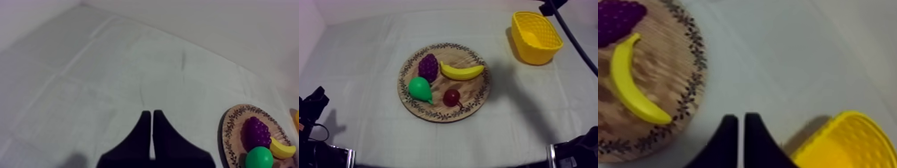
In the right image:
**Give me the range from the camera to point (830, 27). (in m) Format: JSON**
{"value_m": 0.595}

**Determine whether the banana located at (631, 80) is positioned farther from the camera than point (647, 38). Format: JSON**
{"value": false}

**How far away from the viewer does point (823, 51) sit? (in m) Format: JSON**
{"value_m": 0.569}

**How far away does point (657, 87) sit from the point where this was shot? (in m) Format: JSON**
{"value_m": 0.442}

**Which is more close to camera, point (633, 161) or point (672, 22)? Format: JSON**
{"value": "point (633, 161)"}

